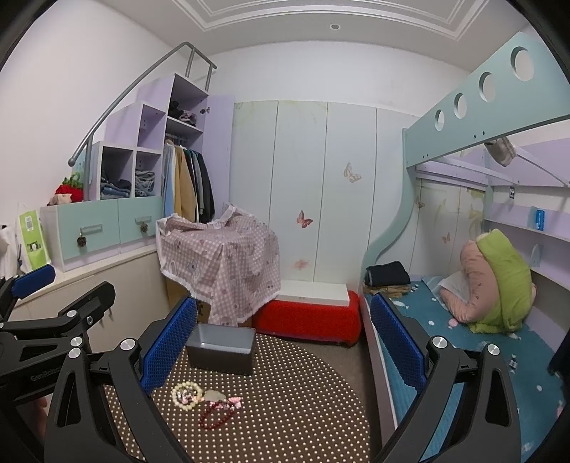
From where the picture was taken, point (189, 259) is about 1.10m away.
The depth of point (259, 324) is 1.54m.
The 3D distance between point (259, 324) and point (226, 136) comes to 1.51m.
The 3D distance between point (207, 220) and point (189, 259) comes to 0.60m.
